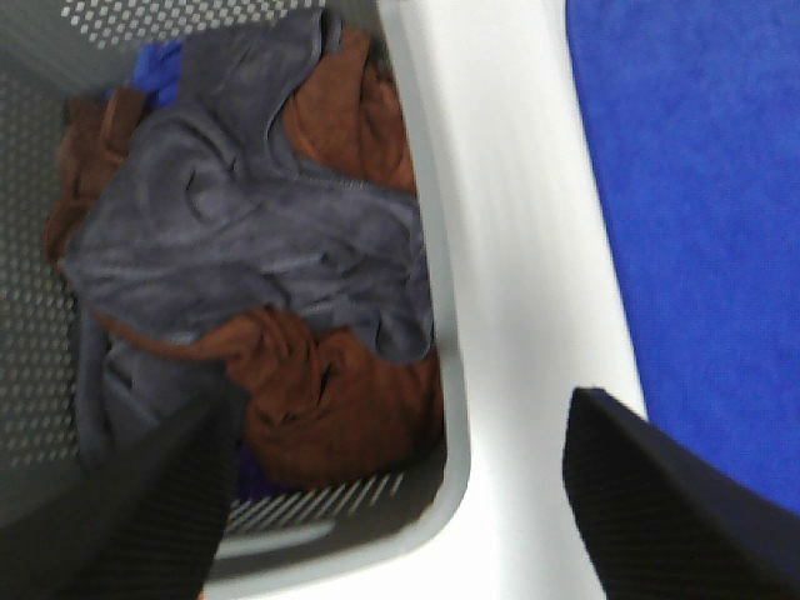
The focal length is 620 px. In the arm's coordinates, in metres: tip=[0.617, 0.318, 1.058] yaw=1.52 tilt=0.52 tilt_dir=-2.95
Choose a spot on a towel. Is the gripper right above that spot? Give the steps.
Towel: pixel (689, 189)
Spot straight below the gripper: (434, 394)
Error right in the image: about 0.171 m
Error up in the image: about 0.139 m
Image right, in the arm's axes = (cos(yaw), sin(yaw)) = (cos(1.52), sin(1.52)) = (0.051, 0.999)
Image up, in the arm's axes = (-sin(yaw), cos(yaw)) = (-0.999, 0.051)
Move = error right * image right + error up * image up = 0.171 * (0.051, 0.999) + 0.139 * (-0.999, 0.051) = (-0.130, 0.178) m
New position = tip + move = (0.617, 0.318) + (-0.130, 0.178) = (0.487, 0.496) m
Distance to move = sqrt((-0.130)^2 + 0.178^2) = 0.220 m
Lined up (within 0.02 m)? 0.220 >= 0.02, so no
